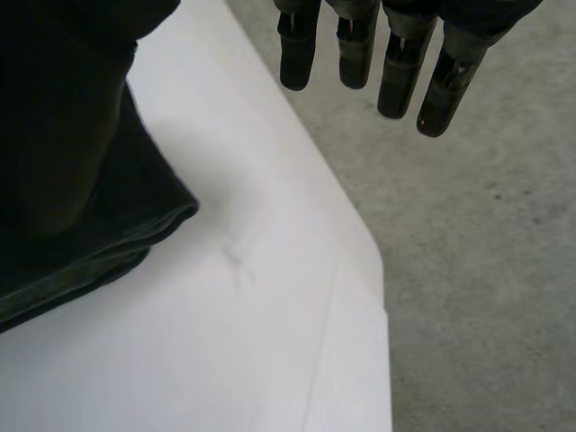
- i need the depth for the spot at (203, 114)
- 30.4 cm
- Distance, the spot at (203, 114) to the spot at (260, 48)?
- 30.8 cm
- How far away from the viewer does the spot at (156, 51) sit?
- 28.5 cm
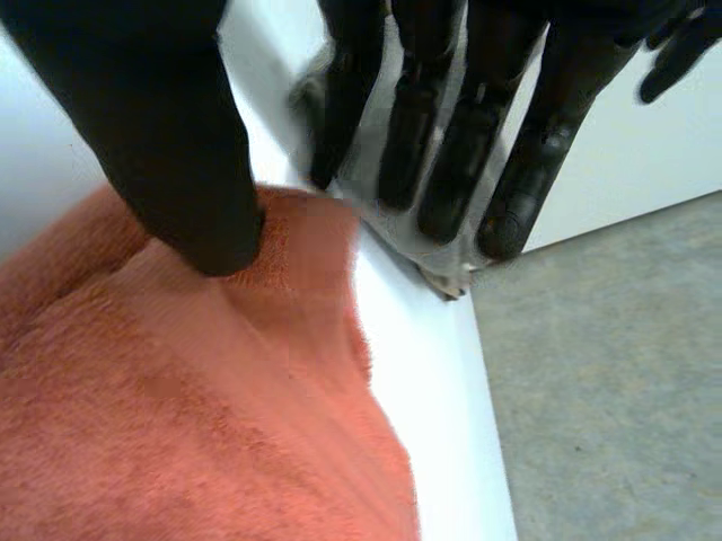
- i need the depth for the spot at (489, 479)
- 50.6 cm
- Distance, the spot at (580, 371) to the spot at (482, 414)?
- 17.7 cm
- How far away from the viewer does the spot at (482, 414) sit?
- 59.0 cm
